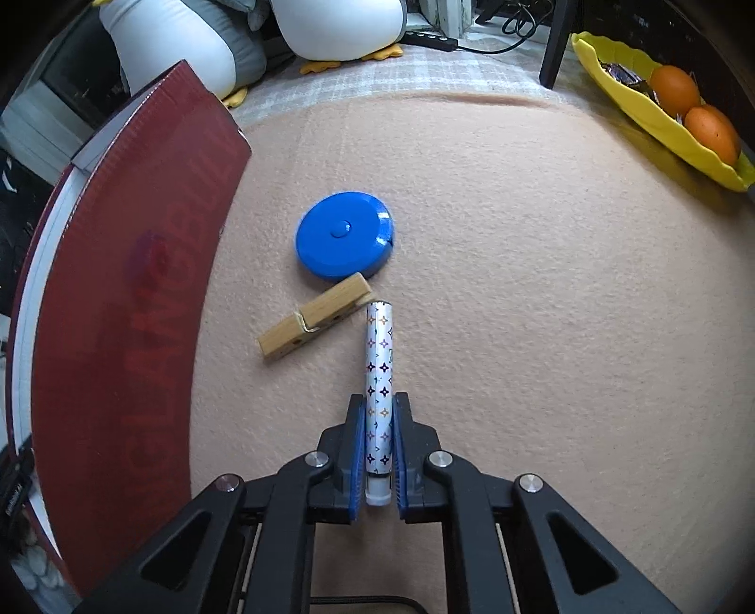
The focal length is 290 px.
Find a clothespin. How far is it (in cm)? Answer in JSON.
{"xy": [314, 324], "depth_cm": 13.0}
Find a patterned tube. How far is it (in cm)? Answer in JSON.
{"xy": [378, 378], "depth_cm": 11.4}
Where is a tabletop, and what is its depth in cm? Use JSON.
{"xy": [519, 283], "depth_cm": 13.0}
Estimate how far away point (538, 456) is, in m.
0.111
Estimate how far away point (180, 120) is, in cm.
10.5
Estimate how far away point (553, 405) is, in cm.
11.5
